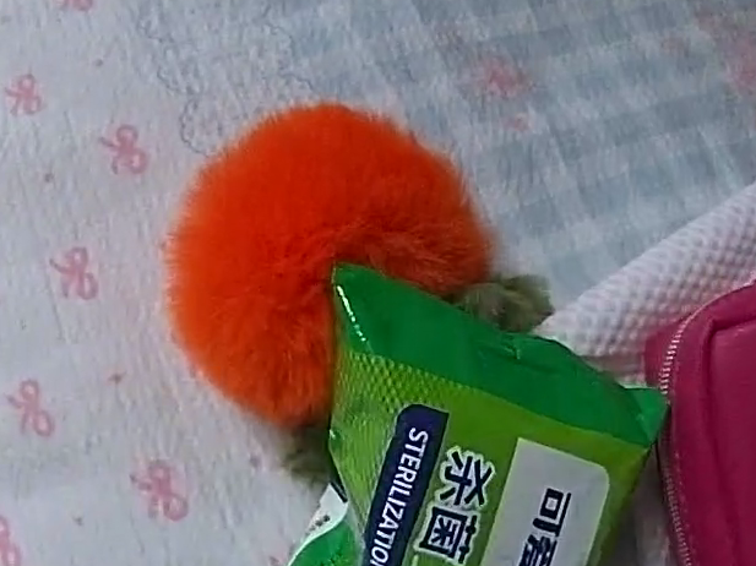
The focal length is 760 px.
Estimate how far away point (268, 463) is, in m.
0.18
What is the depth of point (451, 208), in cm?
15.0
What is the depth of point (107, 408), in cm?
18.1
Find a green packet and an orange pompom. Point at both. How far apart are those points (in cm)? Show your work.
Green packet: pixel (488, 462), depth ≈ 13.8 cm
Orange pompom: pixel (325, 185), depth ≈ 13.9 cm
Gap in the image plane ≈ 6.0 cm
Depth gap = 13.9 − 13.8 = 0.1 cm
Distance = √(gap in the image plane² + depth gap²) = √(6.0² + 0.1²) = 6.0 cm
